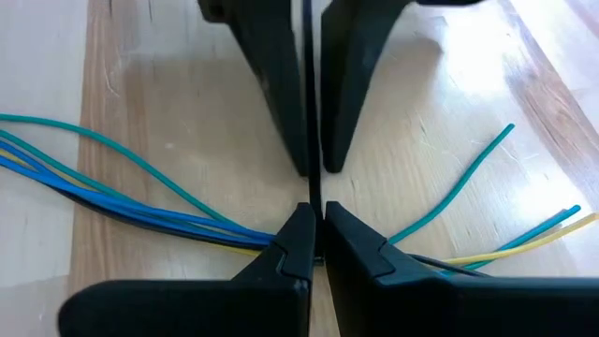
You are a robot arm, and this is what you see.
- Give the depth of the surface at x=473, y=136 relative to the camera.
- The camera sees the surface at x=473, y=136 at a depth of 0.136m.
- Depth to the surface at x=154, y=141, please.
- The picture puts the surface at x=154, y=141 at a depth of 0.119m.
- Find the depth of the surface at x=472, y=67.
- The surface at x=472, y=67 appears at a camera distance of 0.151m.
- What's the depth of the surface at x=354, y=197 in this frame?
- The distance from the camera to the surface at x=354, y=197 is 0.120m.
